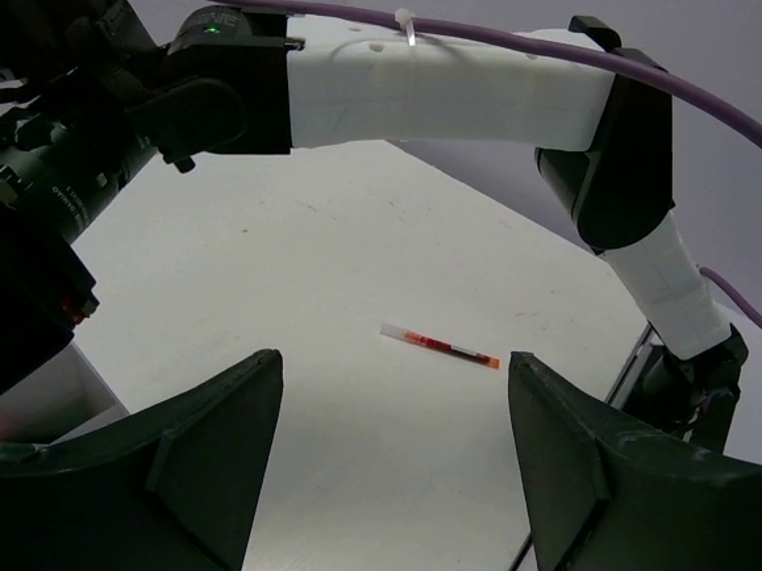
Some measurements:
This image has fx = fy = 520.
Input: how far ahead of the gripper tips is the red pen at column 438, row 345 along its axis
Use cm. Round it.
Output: 26
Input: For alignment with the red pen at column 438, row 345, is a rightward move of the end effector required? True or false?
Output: True.
